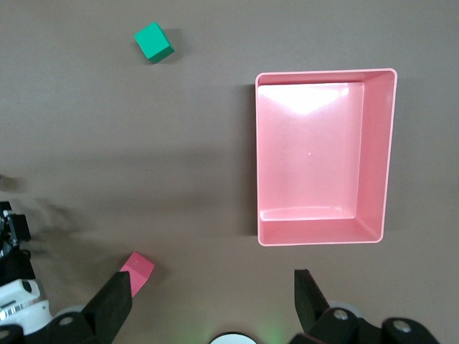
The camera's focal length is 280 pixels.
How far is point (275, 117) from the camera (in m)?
0.58
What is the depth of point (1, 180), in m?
0.62
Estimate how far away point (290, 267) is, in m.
0.66
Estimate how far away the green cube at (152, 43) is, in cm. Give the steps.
Real span: about 5.0 cm
Opposite edges: (142, 50), (165, 36)
Apparent span = sqrt((165 - 142)^2 + (50 - 36)^2) = 27 px
Depth = focal length * real span / apparent span = 280 * 5.0 / 27 = 51.9 cm
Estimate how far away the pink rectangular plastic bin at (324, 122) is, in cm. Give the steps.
Real span: about 25.2 cm
Opposite edges: (257, 158), (389, 156)
Apparent span = sqrt((389 - 257)^2 + (158 - 156)^2) = 132 px
Depth = focal length * real span / apparent span = 280 * 25.2 / 132 = 53.5 cm
